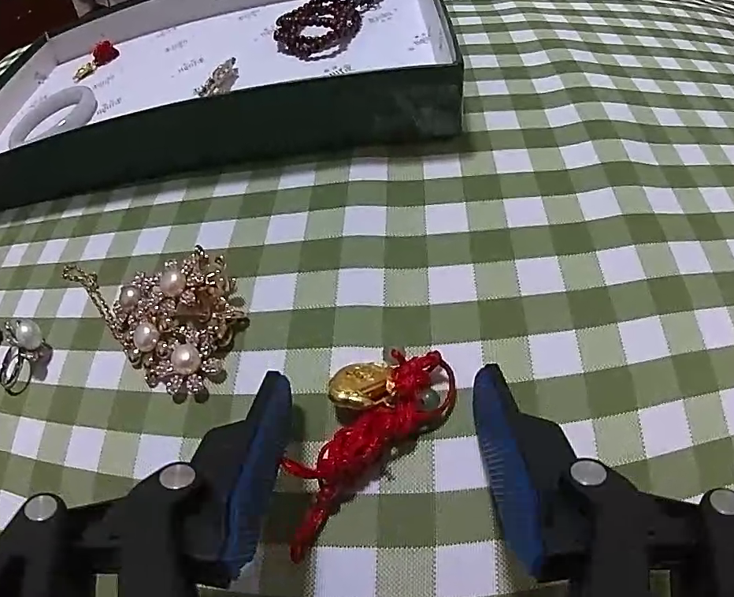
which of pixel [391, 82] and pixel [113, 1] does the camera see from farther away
pixel [113, 1]
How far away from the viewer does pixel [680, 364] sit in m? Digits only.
0.123
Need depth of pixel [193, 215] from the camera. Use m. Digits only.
0.187
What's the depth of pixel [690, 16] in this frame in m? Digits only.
0.261
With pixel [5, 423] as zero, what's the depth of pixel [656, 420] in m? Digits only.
-0.024
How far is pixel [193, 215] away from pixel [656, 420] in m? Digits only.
0.181
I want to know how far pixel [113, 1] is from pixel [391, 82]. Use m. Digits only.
1.641
